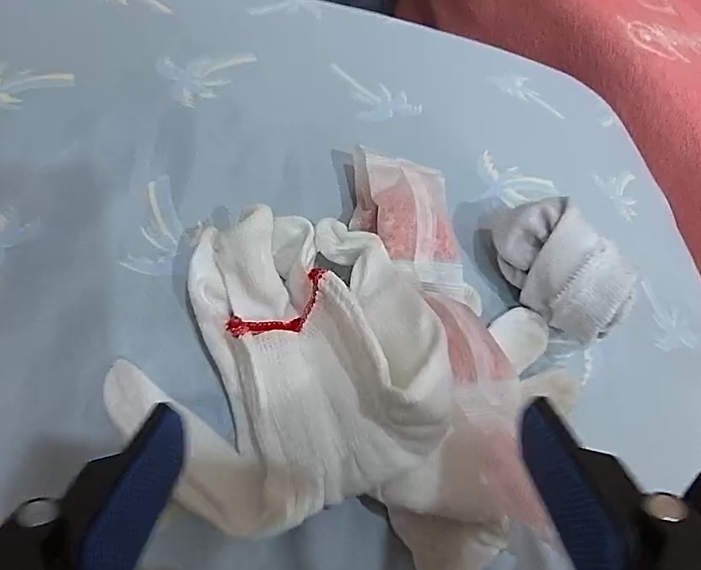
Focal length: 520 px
Depth-wise, how much farther is the surface at column 429, row 208 than the surface at column 91, row 552? Use m. Answer: 0.133 m
Between the surface at column 148, row 279 and the surface at column 550, row 38, what's closest to the camera? Answer: the surface at column 148, row 279
So how far away from us is the surface at column 463, row 228 in this picture? Use m. Answer: 0.227 m
Assess if the surface at column 381, row 202 is at a larger distance from the camera than the surface at column 481, row 50. (yes/no) Answer: no
